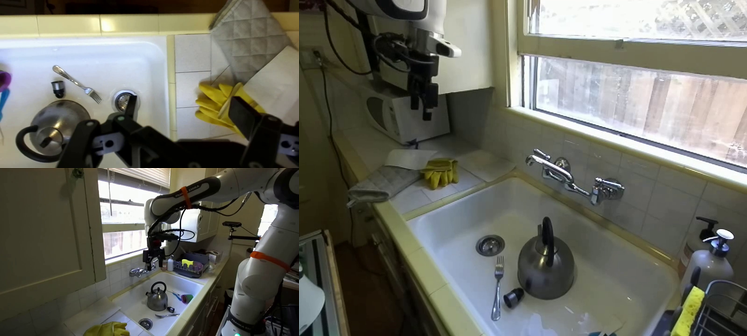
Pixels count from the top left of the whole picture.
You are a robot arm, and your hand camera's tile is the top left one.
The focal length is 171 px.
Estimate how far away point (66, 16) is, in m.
0.42
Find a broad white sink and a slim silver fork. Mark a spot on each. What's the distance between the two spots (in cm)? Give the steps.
Broad white sink: pixel (93, 55), depth ≈ 61.7 cm
Slim silver fork: pixel (75, 81), depth ≈ 63.6 cm
Gap in the image plane ≈ 11.7 cm
Depth gap = 63.6 − 61.7 = 1.9 cm
Total distance = √(gap in the image plane² + depth gap²) = √(11.7² + 1.9²) = 11.9 cm
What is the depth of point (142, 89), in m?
0.66
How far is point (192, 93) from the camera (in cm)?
46.7
